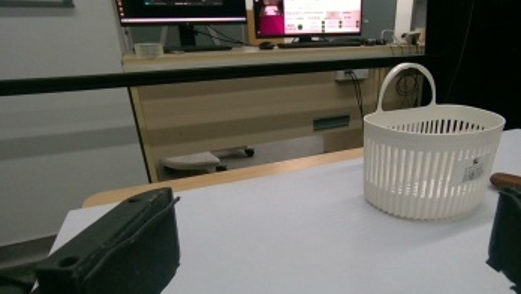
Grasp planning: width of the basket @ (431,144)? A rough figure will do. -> 6 in.
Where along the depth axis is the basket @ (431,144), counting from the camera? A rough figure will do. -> 12 in.
